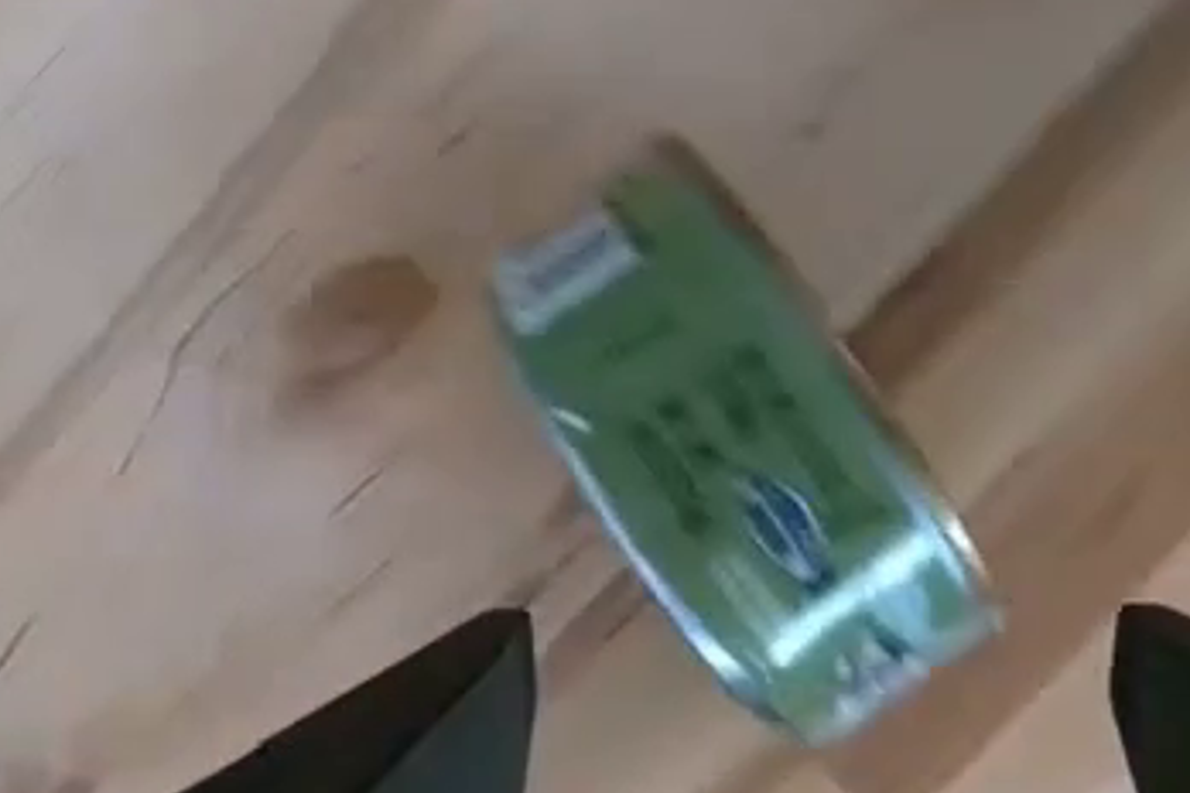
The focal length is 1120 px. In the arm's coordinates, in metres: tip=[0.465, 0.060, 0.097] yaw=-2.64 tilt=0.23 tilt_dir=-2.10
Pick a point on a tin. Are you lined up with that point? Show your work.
Tin: at (747, 514)
Spot straight below the gripper: (793, 594)
Offset right in the image ≈ -0.005 m
Offset up in the image ≈ 0.010 m
Image right, in the arm's axes = (cos(yaw), sin(yaw)) = (cos(-2.64), sin(-2.64)) = (-0.877, -0.481)
Image up, in the arm's axes = (-sin(yaw), cos(yaw)) = (0.481, -0.877)
Move = offset right × image right + offset up × image up = -0.005 × (-0.877, -0.481) + 0.010 × (0.481, -0.877) = (0.009, -0.006) m
New position = tip + move = (0.465, 0.060) + (0.009, -0.006) = (0.474, 0.054) m
Distance to move = √(0.009² + (-0.006)²) = 0.011 m
Lined up (within 0.02 m)? 0.011 < 0.02, so yes
